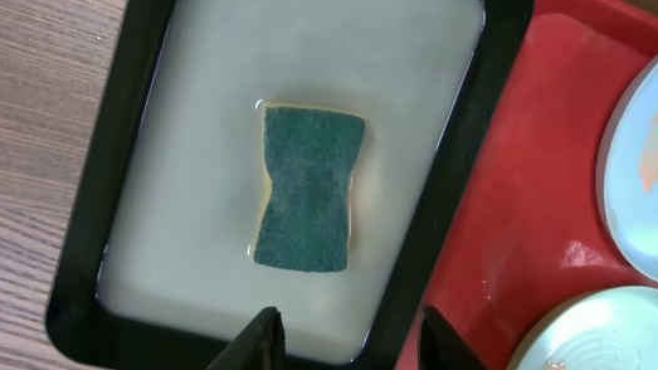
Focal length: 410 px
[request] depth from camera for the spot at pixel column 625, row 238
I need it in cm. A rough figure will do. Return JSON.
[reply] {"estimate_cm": 27}
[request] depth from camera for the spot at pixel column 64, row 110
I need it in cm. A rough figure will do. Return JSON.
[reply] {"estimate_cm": 23}
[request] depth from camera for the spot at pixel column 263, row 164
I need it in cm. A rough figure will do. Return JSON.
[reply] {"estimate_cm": 22}
